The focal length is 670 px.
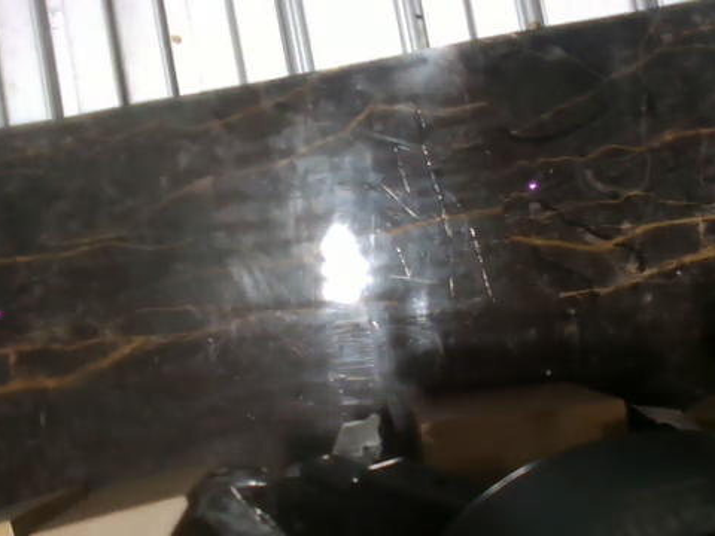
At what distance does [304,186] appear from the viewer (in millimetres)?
253

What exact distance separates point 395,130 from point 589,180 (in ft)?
0.25

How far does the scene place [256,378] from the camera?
0.25 meters

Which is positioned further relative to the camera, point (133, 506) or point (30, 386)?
point (30, 386)

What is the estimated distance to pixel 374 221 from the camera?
25.1cm

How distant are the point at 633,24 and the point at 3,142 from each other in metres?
0.24

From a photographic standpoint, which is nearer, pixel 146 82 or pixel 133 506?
pixel 133 506

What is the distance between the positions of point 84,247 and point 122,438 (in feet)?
0.23

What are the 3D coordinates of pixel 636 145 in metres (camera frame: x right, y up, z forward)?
(0.105, 0.046, 0.250)

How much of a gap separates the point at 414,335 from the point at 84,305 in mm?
122

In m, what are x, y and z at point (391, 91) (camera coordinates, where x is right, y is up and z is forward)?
(0.013, 0.067, 0.255)

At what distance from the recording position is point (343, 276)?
25.0cm

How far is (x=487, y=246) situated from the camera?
24.9cm

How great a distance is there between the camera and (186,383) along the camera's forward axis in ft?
0.82

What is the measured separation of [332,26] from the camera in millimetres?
261

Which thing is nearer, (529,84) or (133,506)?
(133,506)

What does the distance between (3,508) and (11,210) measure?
4.26 inches

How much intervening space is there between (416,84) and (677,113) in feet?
0.32

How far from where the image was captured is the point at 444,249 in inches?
9.83

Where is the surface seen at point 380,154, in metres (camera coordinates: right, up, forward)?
(0.009, 0.043, 0.253)

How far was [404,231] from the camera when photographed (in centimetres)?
25.1
